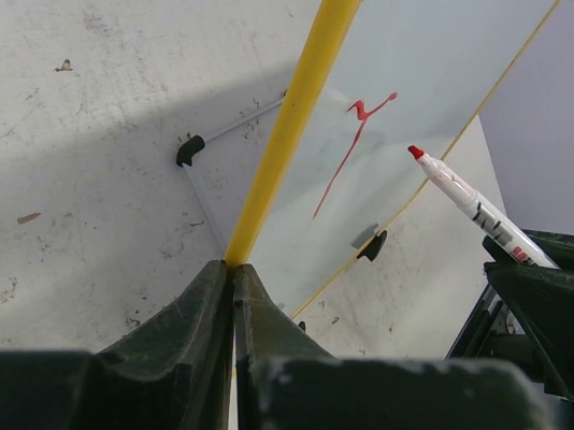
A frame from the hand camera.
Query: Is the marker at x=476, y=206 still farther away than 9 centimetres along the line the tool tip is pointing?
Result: No.
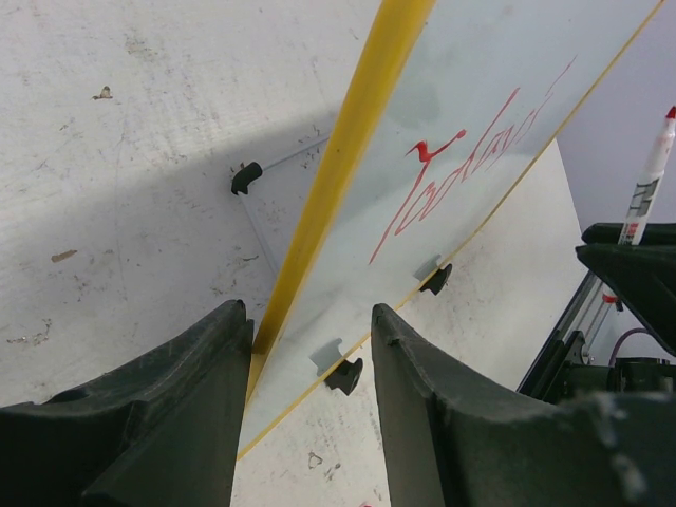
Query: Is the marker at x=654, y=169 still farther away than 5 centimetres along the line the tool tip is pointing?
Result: Yes.
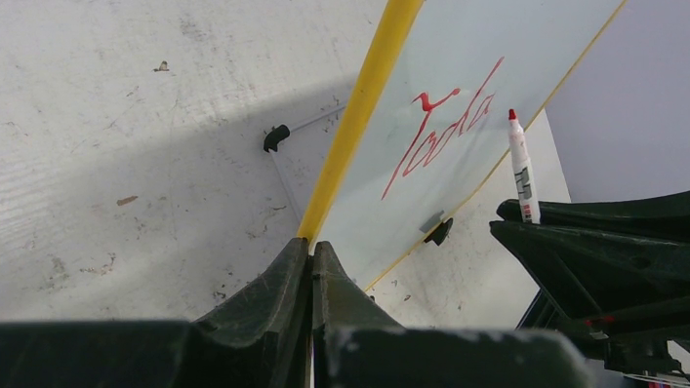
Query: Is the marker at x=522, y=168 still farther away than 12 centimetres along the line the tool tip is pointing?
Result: No.
